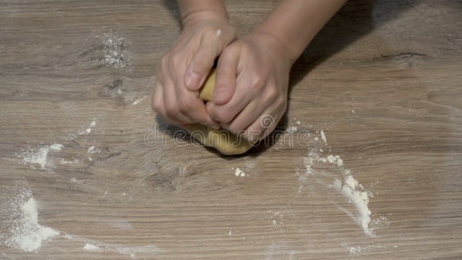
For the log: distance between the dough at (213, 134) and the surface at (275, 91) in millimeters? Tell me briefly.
~69mm
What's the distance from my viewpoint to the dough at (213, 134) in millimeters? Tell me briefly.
It's about 565mm away.
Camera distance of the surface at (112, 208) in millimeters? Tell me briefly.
The camera is 564mm from the surface at (112, 208).
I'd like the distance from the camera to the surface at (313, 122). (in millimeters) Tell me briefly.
It's roughly 609mm from the lens.
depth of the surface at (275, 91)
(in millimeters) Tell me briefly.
550mm or so.
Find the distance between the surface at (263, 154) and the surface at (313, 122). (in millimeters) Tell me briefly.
It comes to 61mm.
